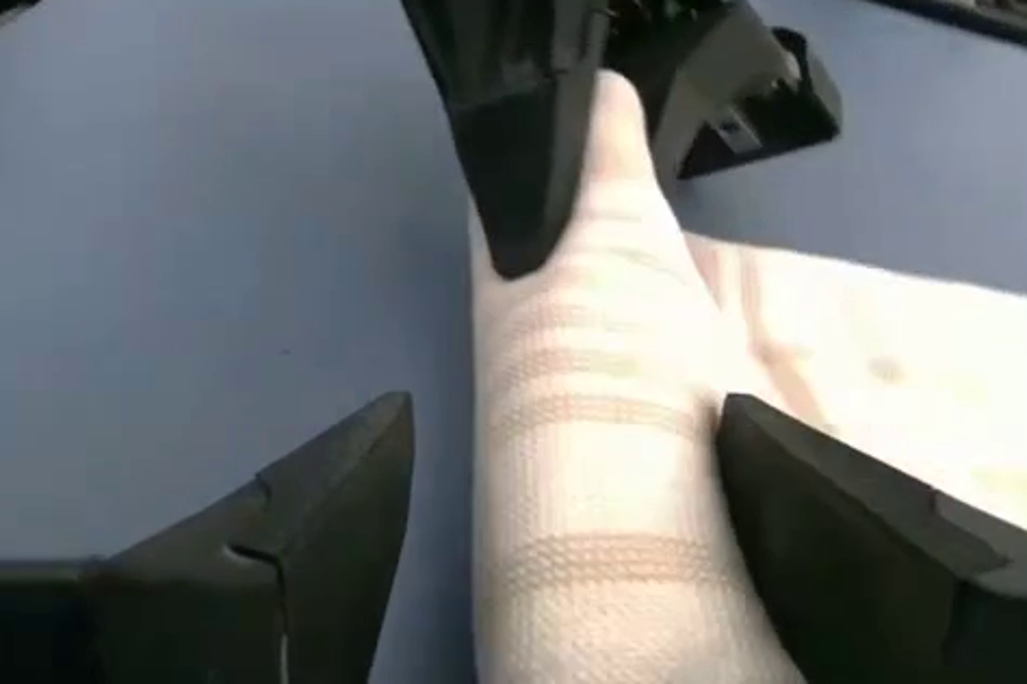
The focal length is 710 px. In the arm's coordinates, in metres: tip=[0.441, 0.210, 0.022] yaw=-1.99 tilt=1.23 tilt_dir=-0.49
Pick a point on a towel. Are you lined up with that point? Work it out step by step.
Towel: at (601, 444)
Spot straight below the gripper: (571, 417)
Offset right in the picture ≈ 0.002 m
Offset up in the picture ≈ -0.011 m
Picture right, in the arm's axes = (cos(yaw), sin(yaw)) = (cos(-1.99), sin(-1.99)) = (-0.407, -0.913)
Picture up, in the arm's axes = (-sin(yaw), cos(yaw)) = (0.913, -0.407)
Move = offset right × picture right + offset up × picture up = 0.002 × (-0.407, -0.913) + (-0.011) × (0.913, -0.407) = (-0.011, 0.003) m
New position = tip + move = (0.441, 0.210) + (-0.011, 0.003) = (0.430, 0.213) m
Distance to move = √((-0.011)² + 0.003²) = 0.011 m
Lined up (within 0.02 m)? 0.011 < 0.02, so yes
